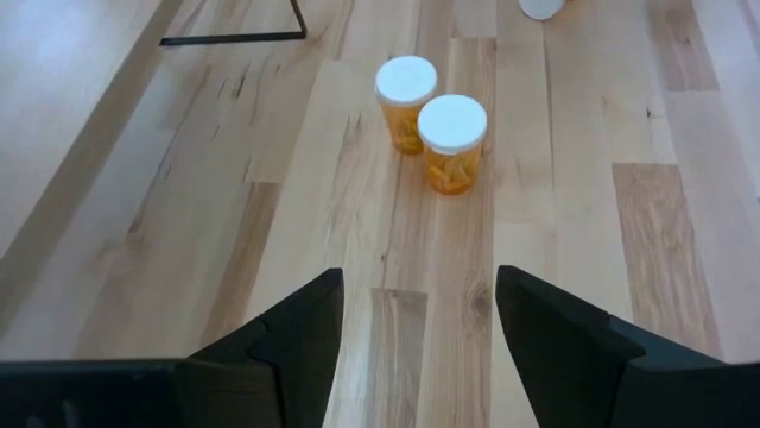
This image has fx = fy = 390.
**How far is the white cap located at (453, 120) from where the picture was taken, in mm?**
Approx. 253 millimetres

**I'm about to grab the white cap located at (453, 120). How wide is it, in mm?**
Approx. 44 millimetres

